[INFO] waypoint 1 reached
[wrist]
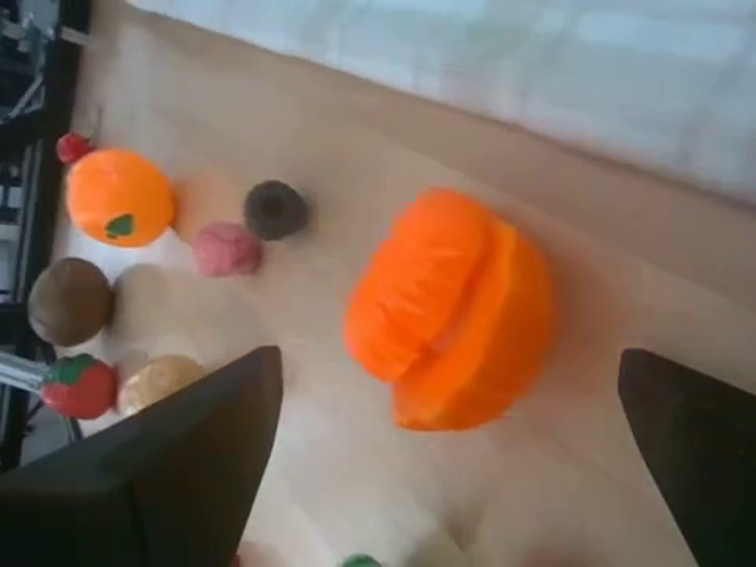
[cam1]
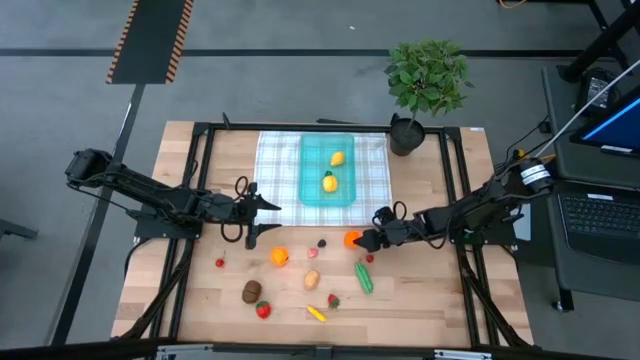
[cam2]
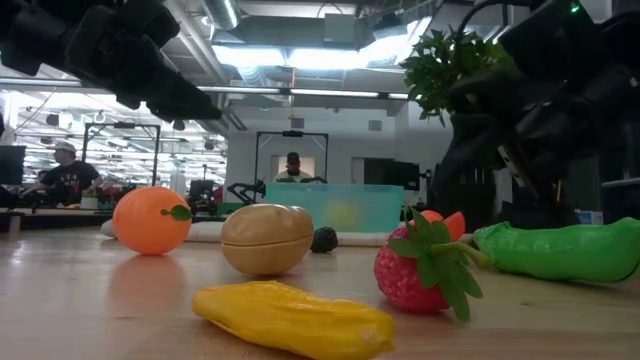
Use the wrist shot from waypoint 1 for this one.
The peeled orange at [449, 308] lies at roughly 0.109 meters from the camera.
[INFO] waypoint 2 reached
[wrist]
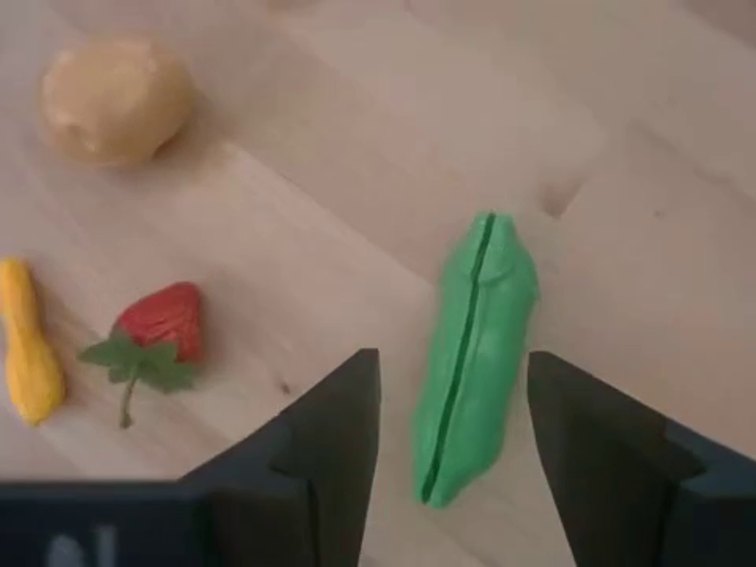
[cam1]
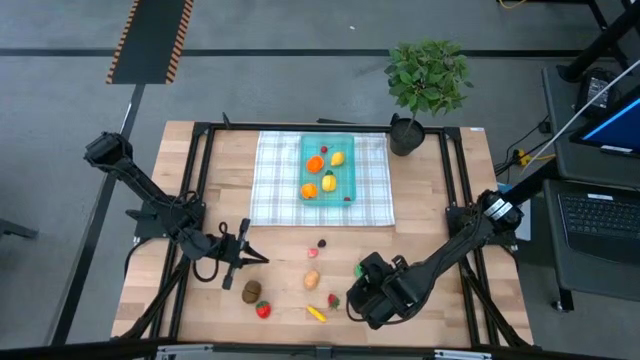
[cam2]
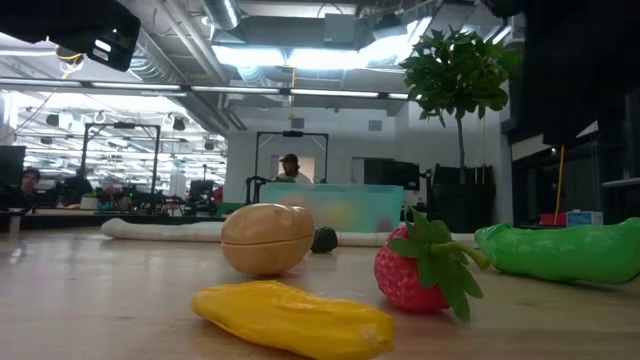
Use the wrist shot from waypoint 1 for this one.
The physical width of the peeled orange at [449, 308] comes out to 0.048 meters.
